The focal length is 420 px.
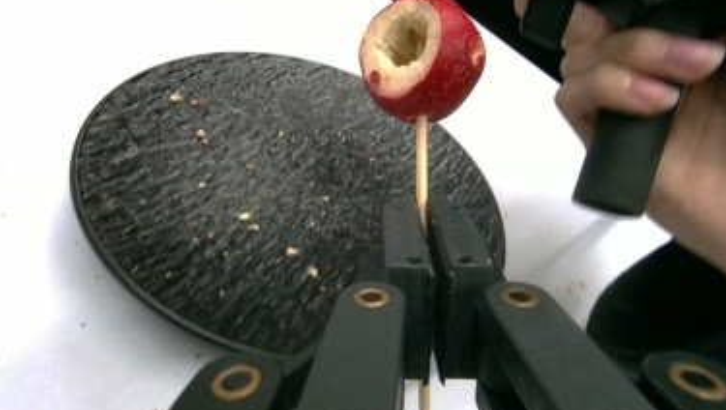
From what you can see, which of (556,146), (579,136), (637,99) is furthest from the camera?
(556,146)

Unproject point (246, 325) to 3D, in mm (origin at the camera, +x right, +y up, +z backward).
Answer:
(-40, -42, -147)

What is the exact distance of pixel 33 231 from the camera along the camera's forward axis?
0.17m

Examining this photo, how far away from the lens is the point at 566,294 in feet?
0.80

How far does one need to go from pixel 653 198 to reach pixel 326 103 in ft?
0.61

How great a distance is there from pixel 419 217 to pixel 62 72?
0.763ft

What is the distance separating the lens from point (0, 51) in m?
0.23

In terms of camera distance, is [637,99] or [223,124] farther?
[223,124]

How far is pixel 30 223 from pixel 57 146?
47mm

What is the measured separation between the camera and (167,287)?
0.15m

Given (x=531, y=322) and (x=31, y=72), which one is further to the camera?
(x=31, y=72)

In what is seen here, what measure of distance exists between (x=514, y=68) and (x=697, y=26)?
13.52 inches

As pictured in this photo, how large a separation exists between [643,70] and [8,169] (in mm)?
251

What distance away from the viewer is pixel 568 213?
30.4 cm

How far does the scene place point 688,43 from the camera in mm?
133

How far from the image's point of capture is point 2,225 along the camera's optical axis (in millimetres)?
164

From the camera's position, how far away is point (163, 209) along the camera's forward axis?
6.88 inches

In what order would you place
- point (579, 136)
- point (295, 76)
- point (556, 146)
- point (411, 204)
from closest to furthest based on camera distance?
1. point (411, 204)
2. point (579, 136)
3. point (295, 76)
4. point (556, 146)

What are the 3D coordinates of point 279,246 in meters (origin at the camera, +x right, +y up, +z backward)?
(-0.037, -0.018, -0.187)

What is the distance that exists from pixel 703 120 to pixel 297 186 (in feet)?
0.57

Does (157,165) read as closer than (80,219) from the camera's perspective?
No

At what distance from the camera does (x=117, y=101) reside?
19.8 centimetres

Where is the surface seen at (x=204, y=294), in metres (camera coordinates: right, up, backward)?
(-0.056, -0.032, -0.151)
